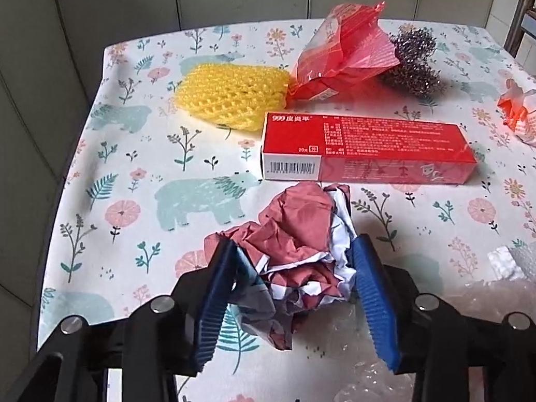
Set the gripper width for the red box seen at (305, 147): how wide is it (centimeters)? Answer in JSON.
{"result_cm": 4.3}
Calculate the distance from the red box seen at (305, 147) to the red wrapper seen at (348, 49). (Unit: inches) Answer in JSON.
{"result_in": 5.3}
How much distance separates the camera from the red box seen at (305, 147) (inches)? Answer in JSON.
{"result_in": 7.3}
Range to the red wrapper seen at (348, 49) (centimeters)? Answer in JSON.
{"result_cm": 27.1}
